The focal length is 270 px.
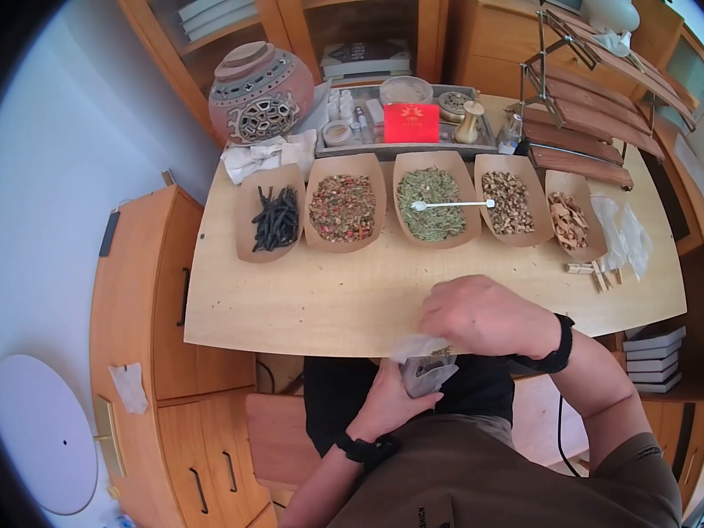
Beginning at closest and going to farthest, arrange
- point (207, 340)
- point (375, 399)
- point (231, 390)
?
1. point (375, 399)
2. point (207, 340)
3. point (231, 390)

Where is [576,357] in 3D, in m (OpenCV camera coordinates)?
(0.237, 0.100, 0.202)

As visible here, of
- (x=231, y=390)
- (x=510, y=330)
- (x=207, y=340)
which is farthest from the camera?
(x=231, y=390)

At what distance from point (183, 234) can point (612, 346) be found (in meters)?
1.509

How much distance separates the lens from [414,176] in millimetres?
406

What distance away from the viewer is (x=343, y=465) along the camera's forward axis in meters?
0.304

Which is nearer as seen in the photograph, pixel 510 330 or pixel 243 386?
pixel 510 330

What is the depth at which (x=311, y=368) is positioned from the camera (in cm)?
61.9

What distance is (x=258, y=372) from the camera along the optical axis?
106.0cm

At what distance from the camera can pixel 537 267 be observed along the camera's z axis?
0.351 meters

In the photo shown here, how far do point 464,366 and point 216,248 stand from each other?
0.497 metres

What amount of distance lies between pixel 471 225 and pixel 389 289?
0.151m

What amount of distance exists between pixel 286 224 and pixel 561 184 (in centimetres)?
48.8

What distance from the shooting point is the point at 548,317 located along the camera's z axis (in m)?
0.223

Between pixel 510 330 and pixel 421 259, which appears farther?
pixel 421 259

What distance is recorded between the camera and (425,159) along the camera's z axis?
41.5cm

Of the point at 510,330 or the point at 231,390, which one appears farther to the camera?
the point at 231,390

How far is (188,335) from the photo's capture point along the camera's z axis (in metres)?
0.405

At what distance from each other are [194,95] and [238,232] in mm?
582

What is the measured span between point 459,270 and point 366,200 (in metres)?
0.174

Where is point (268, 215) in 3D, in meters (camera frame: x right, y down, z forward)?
(-0.132, -0.076, 0.409)

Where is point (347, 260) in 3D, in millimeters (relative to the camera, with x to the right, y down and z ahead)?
(-6, -6, 403)

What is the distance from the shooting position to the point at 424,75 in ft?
2.014
